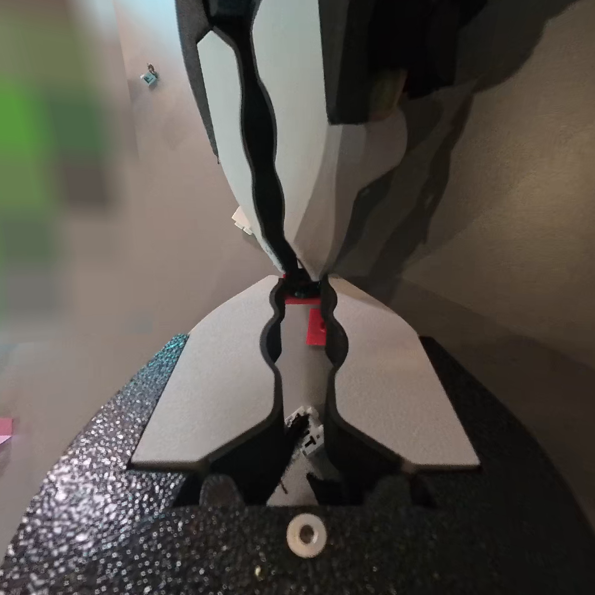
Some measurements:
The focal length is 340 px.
Question: nearer the camera? pixel x=218, y=283 or pixel x=490, y=128
Answer: In the depth comparison of pixel x=218, y=283 and pixel x=490, y=128, the closer one is pixel x=490, y=128.

Question: Farther one, pixel x=208, y=225 or pixel x=426, y=463?
Answer: Given pixel x=208, y=225 and pixel x=426, y=463, the farther one from the lens is pixel x=208, y=225.

Question: What distance separates pixel x=490, y=128 from pixel x=35, y=454? Roughly is fine.
Answer: The estimated distance from pixel x=35, y=454 to pixel x=490, y=128 is 311 mm.

Question: 400 mm — is pixel x=186, y=213 closer than that to the camera? (yes/no)
Answer: yes

Question: Give me the depth of pixel x=502, y=408. Roughly is fine.
Answer: Along the camera's viewing axis, pixel x=502, y=408 is 73 mm out.

